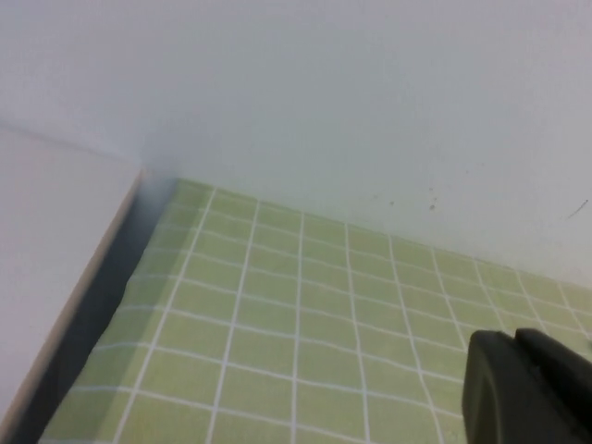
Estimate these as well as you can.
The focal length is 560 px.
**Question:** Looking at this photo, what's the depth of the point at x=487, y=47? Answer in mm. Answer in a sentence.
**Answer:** From the lens, the point at x=487, y=47 is about 522 mm away.

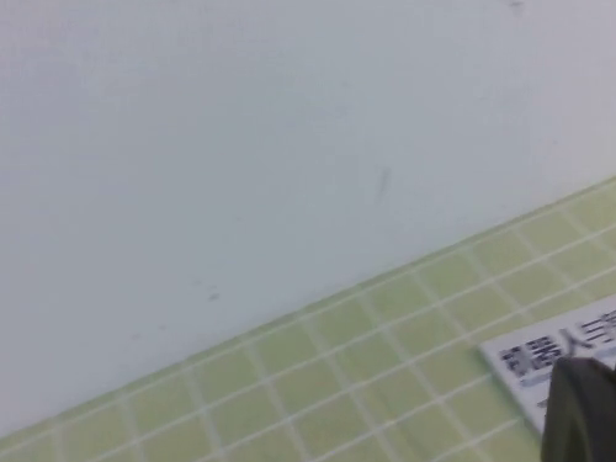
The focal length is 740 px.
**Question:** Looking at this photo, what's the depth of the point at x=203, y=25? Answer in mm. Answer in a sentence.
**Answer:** From the lens, the point at x=203, y=25 is about 447 mm away.

